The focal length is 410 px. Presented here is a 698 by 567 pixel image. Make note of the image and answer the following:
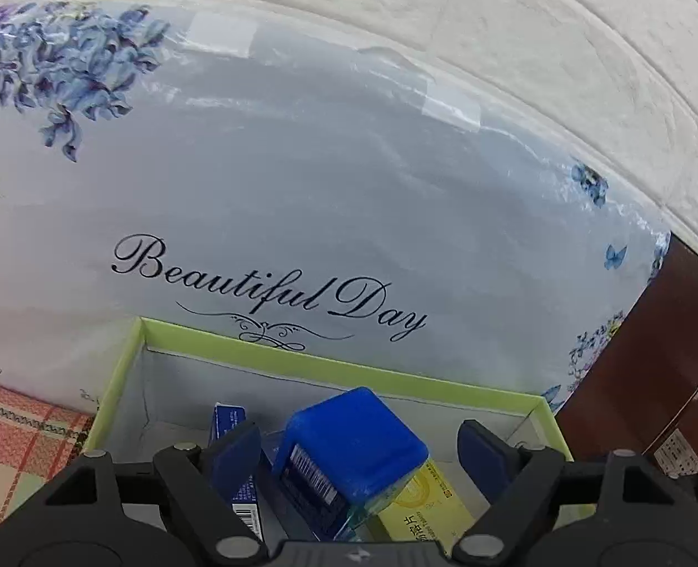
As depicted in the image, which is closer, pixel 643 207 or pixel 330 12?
pixel 330 12

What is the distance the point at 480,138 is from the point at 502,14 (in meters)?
0.073

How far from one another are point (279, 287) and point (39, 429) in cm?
19.9

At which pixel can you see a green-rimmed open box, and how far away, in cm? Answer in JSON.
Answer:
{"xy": [342, 367], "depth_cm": 23.7}

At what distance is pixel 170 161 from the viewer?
6.65 inches

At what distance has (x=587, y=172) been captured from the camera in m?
0.198

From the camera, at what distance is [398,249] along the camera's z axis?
0.206 m

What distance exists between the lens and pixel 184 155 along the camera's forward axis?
169mm

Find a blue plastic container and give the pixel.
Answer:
(358, 444)

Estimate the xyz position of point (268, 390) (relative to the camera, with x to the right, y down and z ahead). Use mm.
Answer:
(-49, 64, 239)

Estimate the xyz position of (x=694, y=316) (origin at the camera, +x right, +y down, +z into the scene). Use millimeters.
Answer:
(298, 19, 263)

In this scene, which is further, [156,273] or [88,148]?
[156,273]

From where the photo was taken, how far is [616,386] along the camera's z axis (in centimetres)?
29.3

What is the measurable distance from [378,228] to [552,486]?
147 millimetres

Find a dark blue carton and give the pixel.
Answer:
[231, 423]

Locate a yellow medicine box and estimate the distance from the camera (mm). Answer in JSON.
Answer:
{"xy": [424, 506], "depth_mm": 244}

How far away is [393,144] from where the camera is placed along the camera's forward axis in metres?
0.179

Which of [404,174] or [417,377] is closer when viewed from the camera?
[404,174]

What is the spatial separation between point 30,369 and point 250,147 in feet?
0.722

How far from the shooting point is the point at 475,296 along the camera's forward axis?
226mm

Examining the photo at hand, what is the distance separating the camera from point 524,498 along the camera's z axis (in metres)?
0.070
